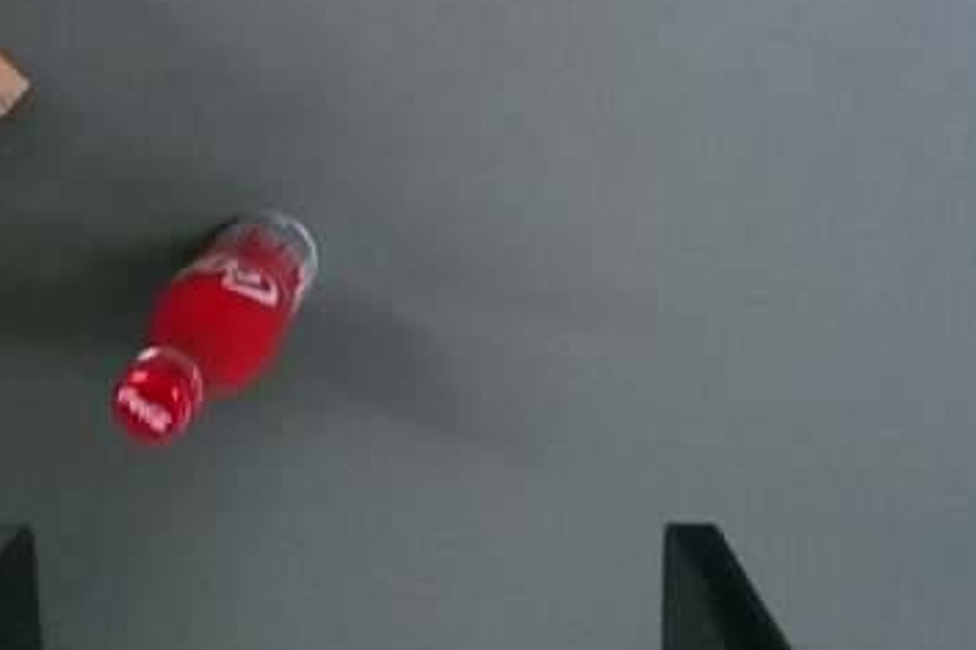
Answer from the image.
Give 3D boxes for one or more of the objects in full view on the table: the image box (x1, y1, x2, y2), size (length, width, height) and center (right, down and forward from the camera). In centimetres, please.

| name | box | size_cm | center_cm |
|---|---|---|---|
| red plastic bottle | [113, 213, 318, 443] | [4.6, 4.1, 19.2] | [-10.8, -1.2, 45.4] |

